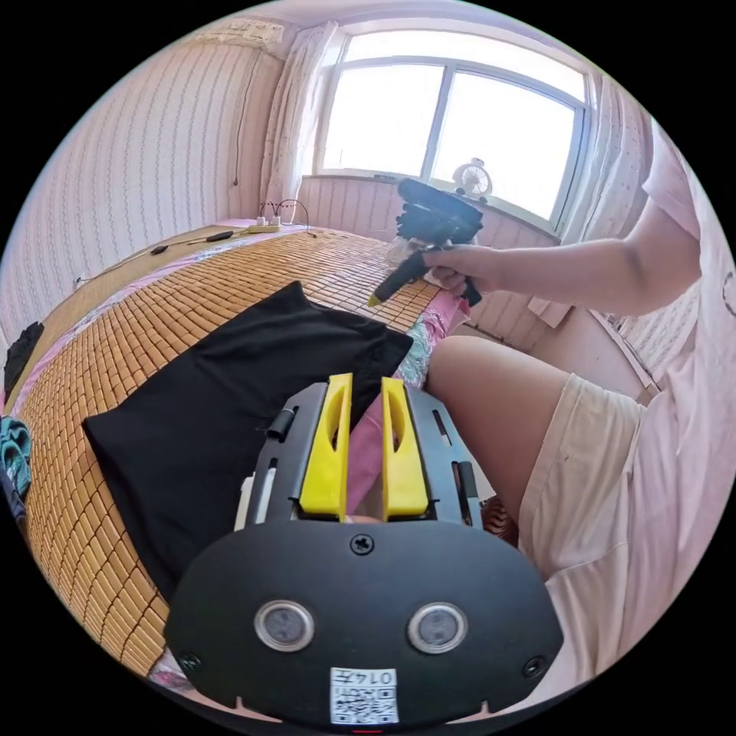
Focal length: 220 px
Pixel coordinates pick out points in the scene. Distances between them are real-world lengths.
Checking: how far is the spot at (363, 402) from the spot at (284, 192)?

distance from the spot at (363, 402) to the spot at (284, 192) is roughly 2.276 metres

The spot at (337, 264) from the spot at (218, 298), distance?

As the crow flies, the spot at (337, 264) to the spot at (218, 298) is 0.446 metres.

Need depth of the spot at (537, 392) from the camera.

The picture puts the spot at (537, 392) at a depth of 0.249 metres.

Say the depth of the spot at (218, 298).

The estimated depth of the spot at (218, 298) from the camera is 0.486 metres.

